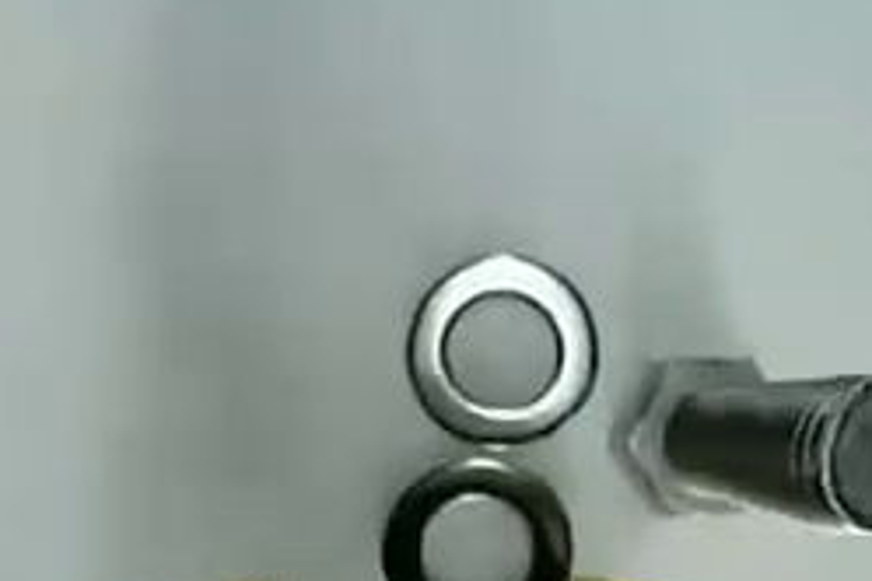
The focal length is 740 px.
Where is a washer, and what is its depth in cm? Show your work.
Location: (499, 278)
Opposite edges: (502, 253), (502, 442)
Size in pixels = 442 - 253 = 189 px
Physical size ~ 3.6 cm
Distance = focal length * physical size / size in pixels = 740 * 3.6 / 189 = 14.1 cm
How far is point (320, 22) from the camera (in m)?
0.157
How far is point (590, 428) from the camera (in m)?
0.137
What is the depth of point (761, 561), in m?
0.129
